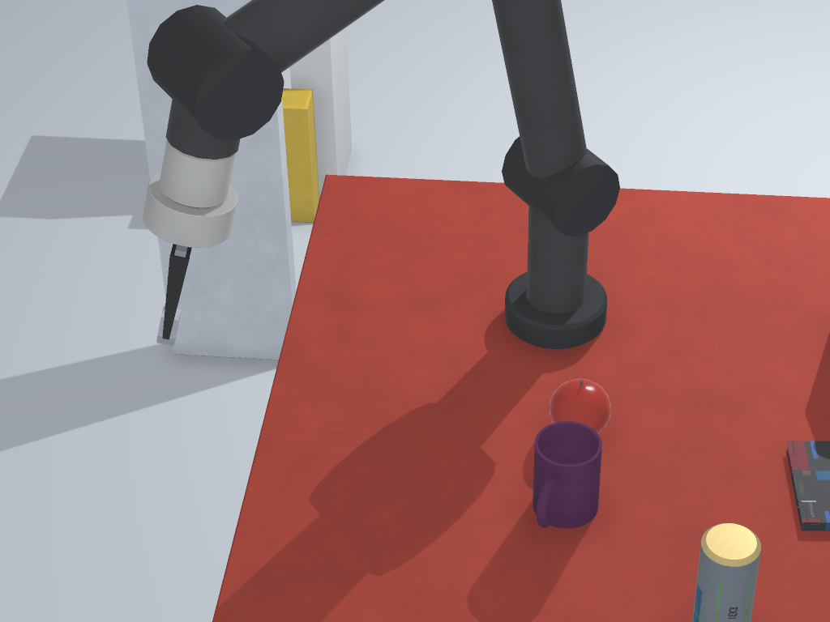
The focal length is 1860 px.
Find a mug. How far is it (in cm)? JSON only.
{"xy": [566, 475], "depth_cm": 181.4}
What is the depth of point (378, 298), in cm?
215.5
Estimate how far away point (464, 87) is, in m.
3.68
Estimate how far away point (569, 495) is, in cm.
183.1
